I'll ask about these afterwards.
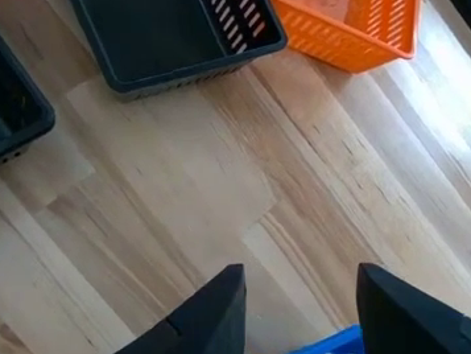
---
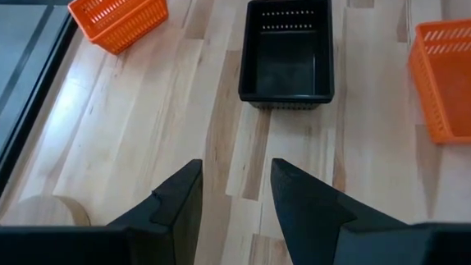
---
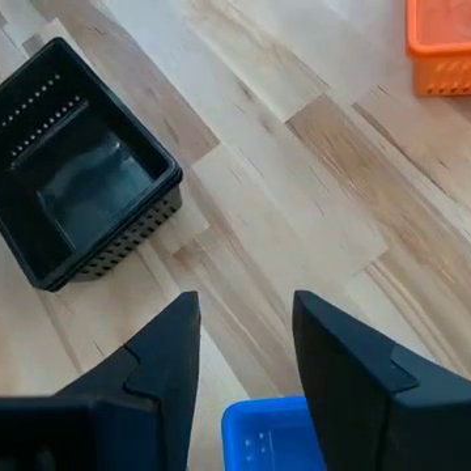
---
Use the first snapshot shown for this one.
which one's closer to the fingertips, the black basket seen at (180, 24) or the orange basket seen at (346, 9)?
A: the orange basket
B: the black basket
B
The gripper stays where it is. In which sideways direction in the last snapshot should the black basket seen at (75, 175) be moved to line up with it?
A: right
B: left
A
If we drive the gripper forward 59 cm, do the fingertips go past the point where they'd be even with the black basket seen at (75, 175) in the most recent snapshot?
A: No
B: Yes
B
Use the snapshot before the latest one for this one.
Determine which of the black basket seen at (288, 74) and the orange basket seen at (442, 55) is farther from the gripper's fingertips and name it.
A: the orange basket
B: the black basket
A
